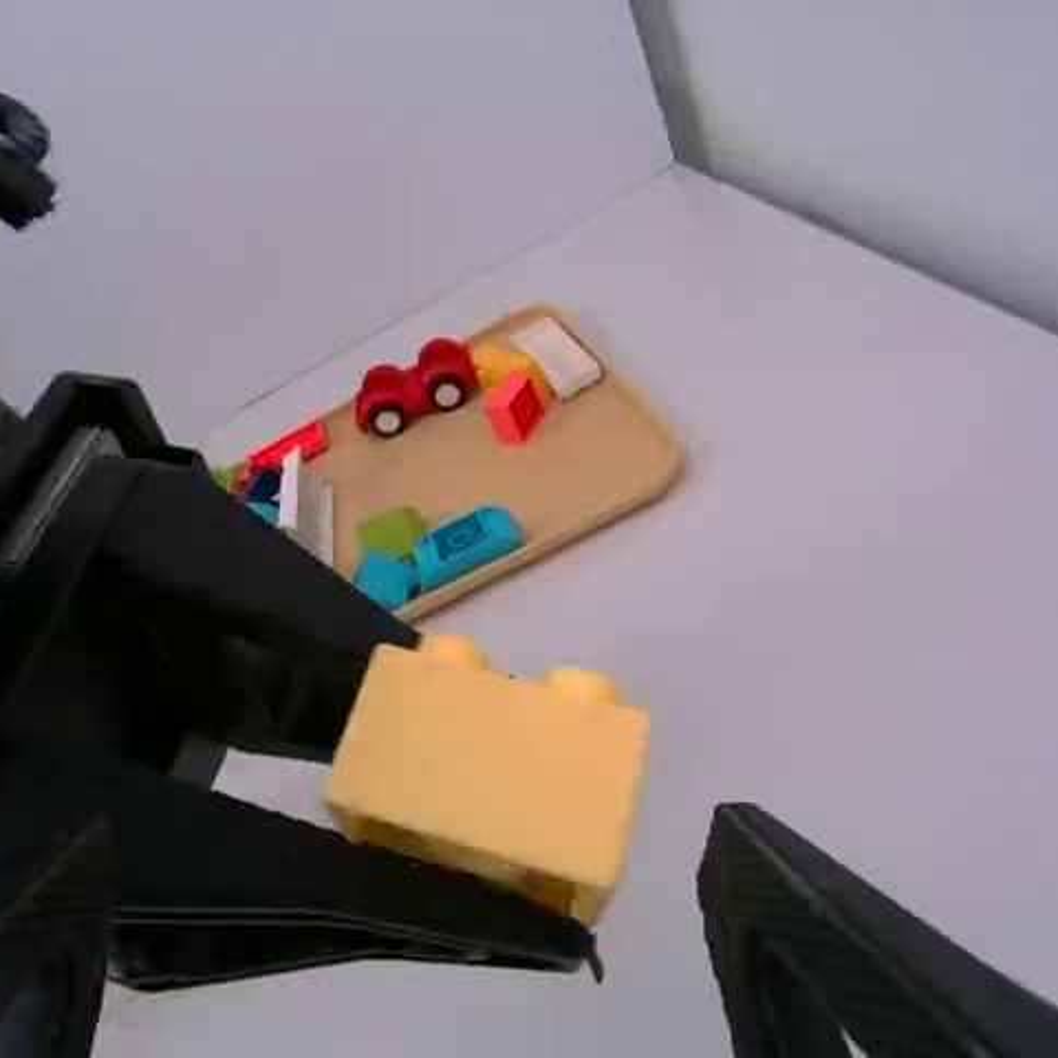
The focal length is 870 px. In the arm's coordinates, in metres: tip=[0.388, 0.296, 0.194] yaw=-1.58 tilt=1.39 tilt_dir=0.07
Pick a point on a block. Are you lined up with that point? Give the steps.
Block: pixel (474, 770)
Spot straight below the gripper: (412, 856)
Error right in the image ≈ 0.010 m
Error up in the image ≈ 0.004 m
Image right, in the arm's axes = (cos(yaw), sin(yaw)) = (cos(-1.58), sin(-1.58)) = (-0.009, -1.000)
Image up, in the arm's axes = (-sin(yaw), cos(yaw)) = (1.000, -0.009)
Move = error right * image right + error up * image up = 0.010 * (-0.009, -1.000) + 0.004 * (1.000, -0.009) = (0.004, -0.010) m
New position = tip + move = (0.388, 0.296) + (0.004, -0.010) = (0.392, 0.286) m
Distance to move = sqrt(0.004^2 + (-0.010)^2) = 0.011 m
Lined up (within 0.02 m)? 0.011 < 0.02, so yes
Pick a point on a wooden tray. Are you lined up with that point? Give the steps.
Wooden tray: pixel (602, 457)
Spot straight below the gripper: (412, 856)
Error right in the image ≈ 0.025 m
Error up in the image ≈ 0.382 m
Image right, in the arm's axes = (cos(yaw), sin(yaw)) = (cos(-1.58), sin(-1.58)) = (-0.009, -1.000)
Image up, in the arm's axes = (-sin(yaw), cos(yaw)) = (1.000, -0.009)
Move = error right * image right + error up * image up = 0.025 * (-0.009, -1.000) + 0.382 * (1.000, -0.009) = (0.382, -0.028) m
New position = tip + move = (0.388, 0.296) + (0.382, -0.028) = (0.770, 0.268) m
Distance to move = sqrt(0.382^2 + (-0.028)^2) = 0.383 m
Lined up (within 0.02 m)? 0.383 >= 0.02, so no
